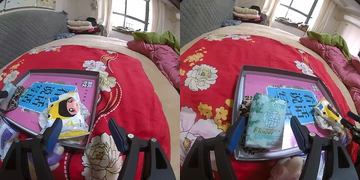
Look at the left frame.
**Question:** Camera distance of the red blanket at (128,96) in m?
**Answer:** approximately 0.23 m

**Question:** So how far away from us is pixel (42,85) in this picture in m?
**Answer:** approximately 0.26 m

**Question:** Is the white floral cloth at (42,119) further away from the camera than pixel (62,133)? Write 1 for yes and 0 for no.
**Answer:** 1

**Question:** How far from the camera would you say pixel (39,69) is in m?
**Answer:** approximately 0.30 m

**Question:** For this photo, is pixel (87,92) or pixel (114,114) closer to the camera?
**Answer:** pixel (114,114)

**Question:** Pixel (134,70) or pixel (97,115): which one is farther away from the camera?
**Answer:** pixel (134,70)

